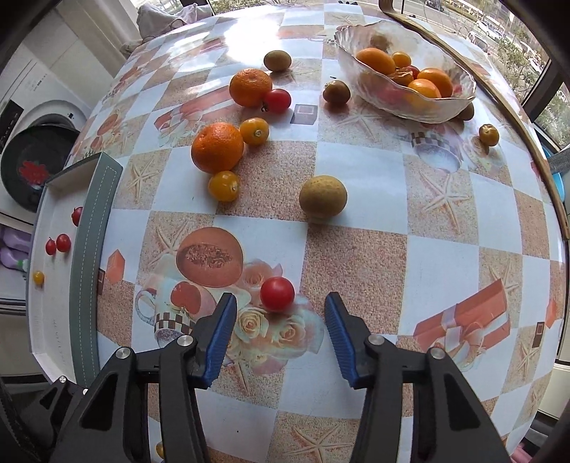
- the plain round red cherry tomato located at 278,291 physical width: 0.7 inches.
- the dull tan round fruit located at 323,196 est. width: 1.1 inches.
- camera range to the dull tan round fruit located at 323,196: 4.5 inches.
